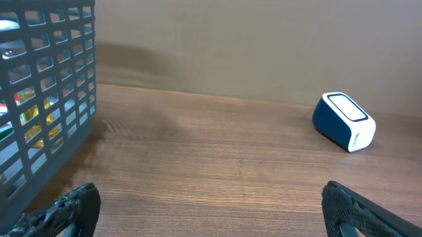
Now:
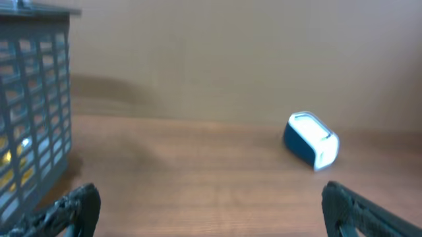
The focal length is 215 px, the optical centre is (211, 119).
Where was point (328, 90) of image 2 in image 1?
[367, 69]
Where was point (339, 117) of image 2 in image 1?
[376, 100]
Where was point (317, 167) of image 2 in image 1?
[351, 148]
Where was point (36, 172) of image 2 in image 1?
[63, 130]
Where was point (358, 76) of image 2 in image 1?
[405, 54]
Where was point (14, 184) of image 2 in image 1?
[41, 139]
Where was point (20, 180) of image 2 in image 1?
[46, 136]
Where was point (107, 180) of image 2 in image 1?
[129, 146]
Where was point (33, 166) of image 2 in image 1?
[60, 124]
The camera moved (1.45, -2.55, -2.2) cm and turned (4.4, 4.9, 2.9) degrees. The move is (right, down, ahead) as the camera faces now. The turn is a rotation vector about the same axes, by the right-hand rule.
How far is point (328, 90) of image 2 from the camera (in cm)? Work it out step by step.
In image 1: (367, 69)
Lens distortion: small
Corrected for the turn = (367, 69) rotated by (-4.4, -4.9, -2.9) degrees = (336, 82)
Disparity in x = 336 − 328 = 8 px, too small to triangulate
Estimated depth ≈ 66.2 cm
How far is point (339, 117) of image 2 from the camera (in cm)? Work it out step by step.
In image 1: (376, 100)
Lens distortion: small
Corrected for the turn = (376, 100) rotated by (-4.4, -4.9, -2.9) degrees = (347, 110)
Disparity in x = 347 − 339 = 8 px, too small to triangulate
Estimated depth ≈ 71.3 cm
